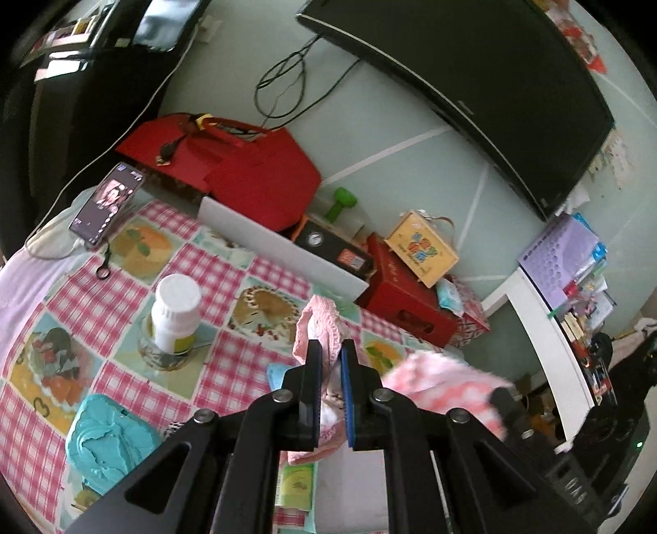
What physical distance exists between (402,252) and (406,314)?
19.1cm

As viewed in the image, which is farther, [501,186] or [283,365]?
[501,186]

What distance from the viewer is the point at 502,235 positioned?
2.504 ft

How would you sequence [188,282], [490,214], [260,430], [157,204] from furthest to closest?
[490,214]
[157,204]
[188,282]
[260,430]

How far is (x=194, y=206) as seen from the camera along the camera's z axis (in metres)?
0.572

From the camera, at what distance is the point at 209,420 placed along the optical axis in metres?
0.063

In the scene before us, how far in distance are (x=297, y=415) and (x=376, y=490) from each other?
13.20 inches

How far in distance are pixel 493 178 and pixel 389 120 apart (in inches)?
15.41

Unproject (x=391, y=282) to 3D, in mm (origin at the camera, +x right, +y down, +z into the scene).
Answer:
(161, -1, 623)

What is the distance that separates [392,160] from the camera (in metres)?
0.668

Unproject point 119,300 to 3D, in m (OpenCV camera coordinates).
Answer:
(-0.284, 0.025, 0.257)

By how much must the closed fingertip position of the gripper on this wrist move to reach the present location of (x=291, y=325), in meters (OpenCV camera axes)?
(-0.059, 0.036, 0.280)

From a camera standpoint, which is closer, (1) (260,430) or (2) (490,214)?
(1) (260,430)

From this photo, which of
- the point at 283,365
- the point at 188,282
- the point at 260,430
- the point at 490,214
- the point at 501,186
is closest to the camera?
the point at 260,430

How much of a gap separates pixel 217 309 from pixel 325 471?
0.277 meters

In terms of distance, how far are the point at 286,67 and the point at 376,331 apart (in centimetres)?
73.5

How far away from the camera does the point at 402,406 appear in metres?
0.071

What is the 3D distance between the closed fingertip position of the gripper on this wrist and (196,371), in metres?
0.232

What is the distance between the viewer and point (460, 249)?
827mm

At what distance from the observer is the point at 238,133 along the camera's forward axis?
551mm

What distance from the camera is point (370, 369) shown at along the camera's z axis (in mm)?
99

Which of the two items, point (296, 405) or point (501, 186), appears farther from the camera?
point (501, 186)

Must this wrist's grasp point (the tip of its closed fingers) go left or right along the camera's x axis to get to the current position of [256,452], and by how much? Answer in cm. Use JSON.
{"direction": "left", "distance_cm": 1.8}

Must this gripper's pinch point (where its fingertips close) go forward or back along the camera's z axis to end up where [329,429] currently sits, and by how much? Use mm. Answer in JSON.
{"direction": "back", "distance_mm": 27}

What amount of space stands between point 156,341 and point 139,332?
0.037 metres

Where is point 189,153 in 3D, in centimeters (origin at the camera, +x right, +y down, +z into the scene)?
(-31.8, -29.8, 46.1)

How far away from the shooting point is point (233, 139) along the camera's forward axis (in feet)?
1.405
